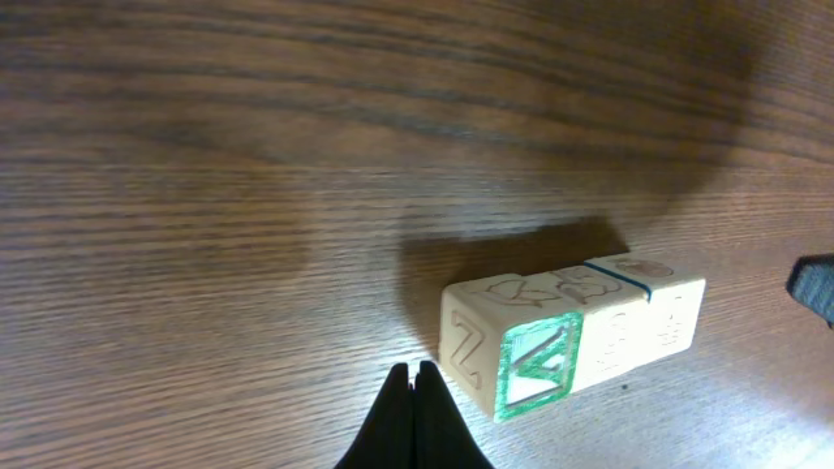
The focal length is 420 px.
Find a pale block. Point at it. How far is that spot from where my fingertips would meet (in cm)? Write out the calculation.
Where the fingertips would meet: pixel (415, 384), depth ≈ 9.5 cm
Pale block: pixel (673, 287), depth ≈ 14.0 cm
Ahead = object depth − fingertip depth = 14.0 − 9.5 = 4.5 cm
Right of the fingertips ≈ 8.5 cm
Down from the fingertips ≈ -1.6 cm
Distance = √(ahead² + right² + down²) = √(4.5² + 8.5² + (-1.6)²) = 9.7 cm
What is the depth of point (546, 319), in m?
0.115
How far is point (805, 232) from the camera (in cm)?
25.3
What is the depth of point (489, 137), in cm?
13.1
